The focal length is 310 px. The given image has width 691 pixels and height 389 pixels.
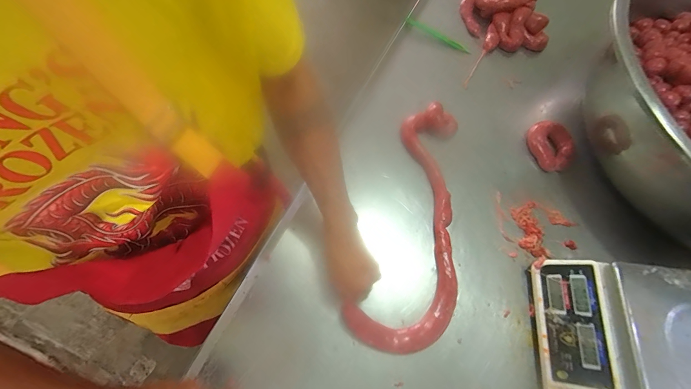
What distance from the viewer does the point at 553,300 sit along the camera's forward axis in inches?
20.81

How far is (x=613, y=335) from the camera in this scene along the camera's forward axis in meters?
0.472

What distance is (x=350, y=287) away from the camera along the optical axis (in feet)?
1.531

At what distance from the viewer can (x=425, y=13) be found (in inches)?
38.98

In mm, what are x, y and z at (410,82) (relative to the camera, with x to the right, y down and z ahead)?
(218, -379, 1055)

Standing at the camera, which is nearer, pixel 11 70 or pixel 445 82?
pixel 11 70

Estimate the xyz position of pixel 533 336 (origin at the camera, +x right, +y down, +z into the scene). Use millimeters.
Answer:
(327, 247, 541)

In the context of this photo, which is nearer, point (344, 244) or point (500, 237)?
point (344, 244)

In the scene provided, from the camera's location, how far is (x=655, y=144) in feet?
1.825

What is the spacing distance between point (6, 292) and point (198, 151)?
17.2cm

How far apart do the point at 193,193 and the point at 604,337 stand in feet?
2.043

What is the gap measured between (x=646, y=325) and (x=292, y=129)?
599 mm

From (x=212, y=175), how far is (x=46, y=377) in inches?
10.72

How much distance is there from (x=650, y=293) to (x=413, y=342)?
375 mm

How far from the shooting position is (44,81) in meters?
0.174

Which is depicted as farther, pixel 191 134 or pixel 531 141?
pixel 531 141

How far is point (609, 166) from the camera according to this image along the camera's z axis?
2.223ft

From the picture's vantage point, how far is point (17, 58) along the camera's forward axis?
0.161m

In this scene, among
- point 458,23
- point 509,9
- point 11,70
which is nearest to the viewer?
point 11,70

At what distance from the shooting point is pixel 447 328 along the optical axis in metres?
0.544

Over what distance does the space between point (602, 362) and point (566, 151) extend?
42.3 cm

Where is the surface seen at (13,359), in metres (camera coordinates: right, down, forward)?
(-0.337, 0.168, 0.316)

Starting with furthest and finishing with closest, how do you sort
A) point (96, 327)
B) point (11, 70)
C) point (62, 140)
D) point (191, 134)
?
point (96, 327) → point (191, 134) → point (62, 140) → point (11, 70)
